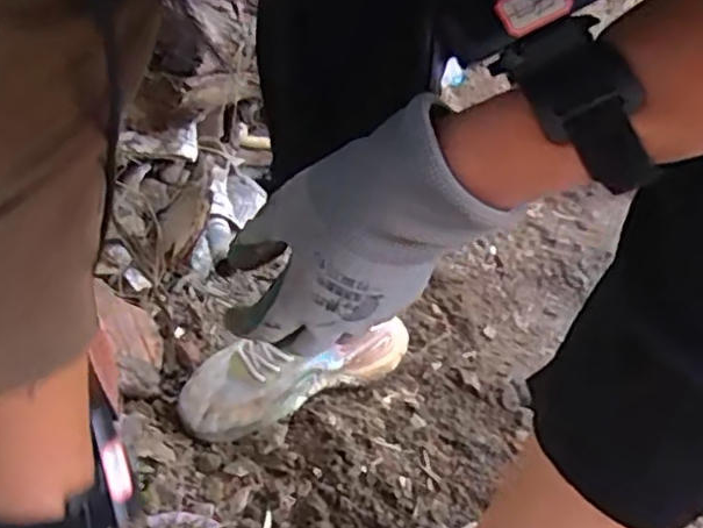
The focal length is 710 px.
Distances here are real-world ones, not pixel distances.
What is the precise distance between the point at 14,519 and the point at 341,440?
414 mm

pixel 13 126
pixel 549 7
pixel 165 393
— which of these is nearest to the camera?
pixel 13 126

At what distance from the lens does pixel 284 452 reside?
699mm

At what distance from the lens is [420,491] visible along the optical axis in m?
0.714

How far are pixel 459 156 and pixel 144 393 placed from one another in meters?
0.507

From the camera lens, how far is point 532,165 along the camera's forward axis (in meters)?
0.334

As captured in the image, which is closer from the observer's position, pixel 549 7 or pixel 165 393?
pixel 549 7

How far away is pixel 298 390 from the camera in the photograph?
747mm

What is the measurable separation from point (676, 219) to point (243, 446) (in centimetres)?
44.2

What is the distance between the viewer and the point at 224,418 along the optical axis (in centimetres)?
70.9

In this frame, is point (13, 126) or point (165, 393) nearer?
point (13, 126)

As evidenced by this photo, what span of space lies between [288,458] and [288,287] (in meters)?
0.362

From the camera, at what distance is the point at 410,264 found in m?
0.372

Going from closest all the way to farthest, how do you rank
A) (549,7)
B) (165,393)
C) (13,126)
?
(13,126) < (549,7) < (165,393)

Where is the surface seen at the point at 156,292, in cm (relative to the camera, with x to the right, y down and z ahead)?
(-22.4, 3.3, 78.6)

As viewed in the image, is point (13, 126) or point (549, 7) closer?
point (13, 126)

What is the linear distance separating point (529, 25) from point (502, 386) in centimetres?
55.9

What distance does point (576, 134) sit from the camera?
0.322 m

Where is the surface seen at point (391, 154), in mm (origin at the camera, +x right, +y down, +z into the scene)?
(15, -51, 342)

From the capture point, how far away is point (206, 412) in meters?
0.703

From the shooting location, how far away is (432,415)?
0.786 metres

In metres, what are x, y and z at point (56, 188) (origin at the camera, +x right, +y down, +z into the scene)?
(-0.126, -0.032, 0.286)

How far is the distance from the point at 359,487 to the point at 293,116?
363mm
